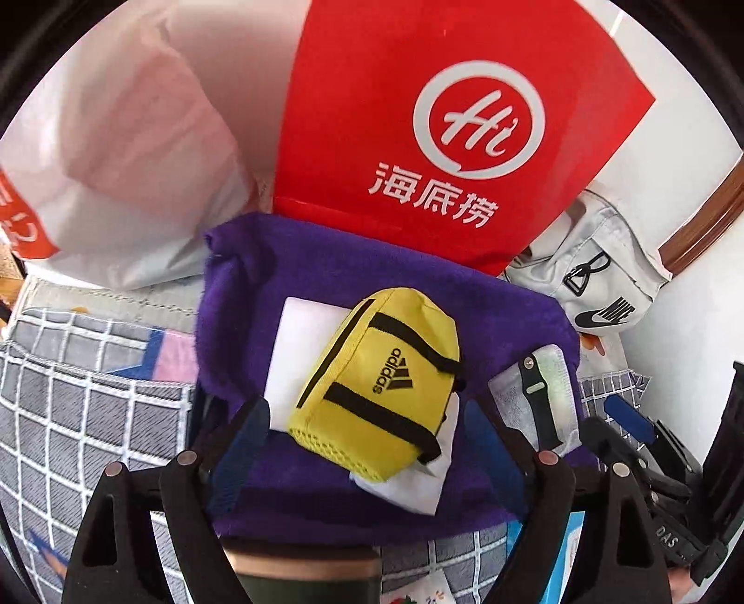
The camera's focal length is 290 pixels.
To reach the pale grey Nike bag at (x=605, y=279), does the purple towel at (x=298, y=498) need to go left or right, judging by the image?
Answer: right
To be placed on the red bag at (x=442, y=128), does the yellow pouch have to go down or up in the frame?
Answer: up
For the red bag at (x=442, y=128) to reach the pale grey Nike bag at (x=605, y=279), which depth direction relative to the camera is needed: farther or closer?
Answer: farther
